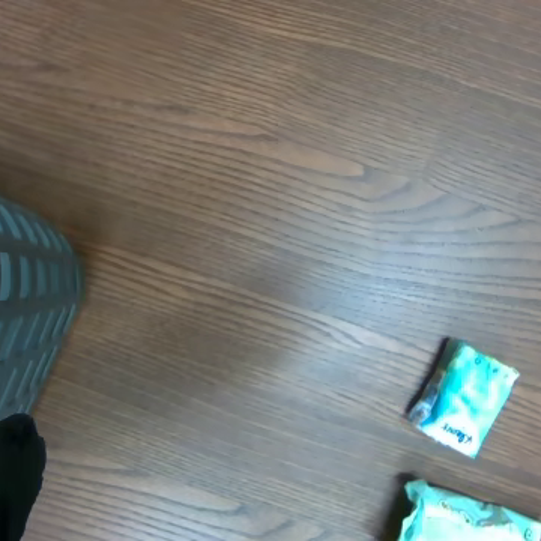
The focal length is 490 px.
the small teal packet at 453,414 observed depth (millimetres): 355
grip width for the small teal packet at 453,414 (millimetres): 53
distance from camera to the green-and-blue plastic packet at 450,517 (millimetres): 351
